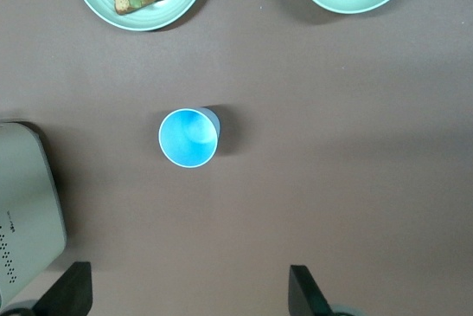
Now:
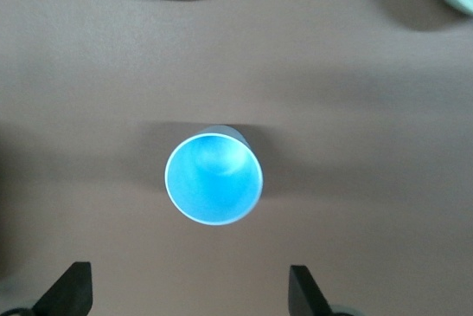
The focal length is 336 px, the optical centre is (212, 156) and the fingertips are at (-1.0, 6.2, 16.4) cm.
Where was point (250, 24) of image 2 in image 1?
[207, 38]
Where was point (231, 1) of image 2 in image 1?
[192, 25]
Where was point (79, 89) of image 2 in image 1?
[107, 97]
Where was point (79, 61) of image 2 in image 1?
[105, 79]
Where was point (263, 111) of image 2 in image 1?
[224, 94]
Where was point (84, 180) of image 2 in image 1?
[118, 158]
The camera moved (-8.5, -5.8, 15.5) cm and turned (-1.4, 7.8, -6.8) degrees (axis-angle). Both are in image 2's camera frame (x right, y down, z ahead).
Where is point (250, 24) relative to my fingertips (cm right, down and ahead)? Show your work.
Same point in image 1: (207, 38)
Lens distortion: small
Without the rotation = (207, 38) rotated by (1.4, -7.8, 6.8) degrees = (176, 25)
Parallax in x = 176 − 250 = -74 px
Pixels from centre = 176 − 212 = -36 px
Depth = (focal length × move right − pixels from centre × move ahead) / parallax = (336 × (-8.5) − (-36) × 15.5) / (-74) = (-2856 − (-558)) / (-74) = -2298 / (-74) = 31.1 cm
Right of the camera = (x − centre x) × depth / focal length = (250 − 212) × 31.1 / 336 = 3.5 cm
Down from the camera = (y − centre y) × depth / focal length = (24 − 156) × 31.1 / 336 = -12.2 cm
From the fingertips = (right, down, depth) − fingertips = (3.5, -12.2, 31.1) − (-1.0, 6.2, 16.4) = (4.5, -18.4, 14.7) cm
Is that point where the fingertips would close? no
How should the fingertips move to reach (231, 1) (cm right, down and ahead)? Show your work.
Same point in image 1: (192, 25)
Lens distortion: small
Without the rotation = (192, 25) rotated by (1.4, -7.8, 6.8) degrees = (162, 9)
Parallax in x = 162 − 231 = -69 px
Pixels from centre = 162 − 212 = -50 px
Depth = (focal length × move right − pixels from centre × move ahead) / parallax = (336 × (-8.5) − (-50) × 15.5) / (-69) = (-2856 − (-775)) / (-69) = -2081 / (-69) = 30.2 cm
Right of the camera = (x − centre x) × depth / focal length = (231 − 212) × 30.2 / 336 = 1.7 cm
Down from the camera = (y − centre y) × depth / focal length = (1 − 156) × 30.2 / 336 = -13.9 cm
From the fingertips = (right, down, depth) − fingertips = (1.7, -13.9, 30.2) − (-1.0, 6.2, 16.4) = (2.7, -20.1, 13.8) cm
Is that point where the fingertips would close? no
